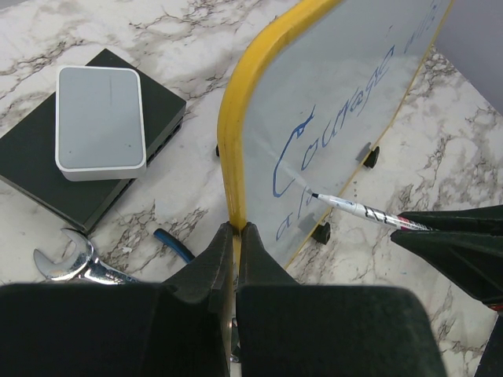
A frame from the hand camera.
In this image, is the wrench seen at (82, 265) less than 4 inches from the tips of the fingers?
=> No
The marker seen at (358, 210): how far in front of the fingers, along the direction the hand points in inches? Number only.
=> 2.2
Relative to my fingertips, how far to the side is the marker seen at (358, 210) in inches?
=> right: 3.4
